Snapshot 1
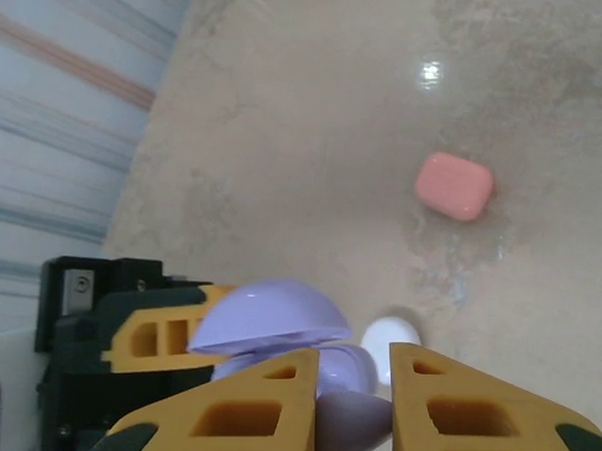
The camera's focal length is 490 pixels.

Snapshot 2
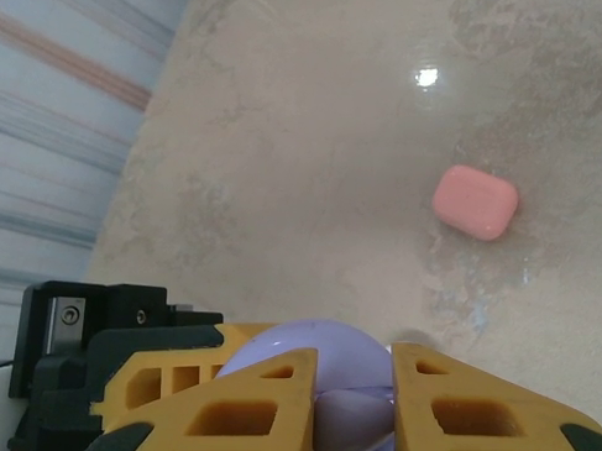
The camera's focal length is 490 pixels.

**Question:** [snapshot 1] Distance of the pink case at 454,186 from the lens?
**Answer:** 0.369 m

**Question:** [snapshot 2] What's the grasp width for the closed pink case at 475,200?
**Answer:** 0.060 m

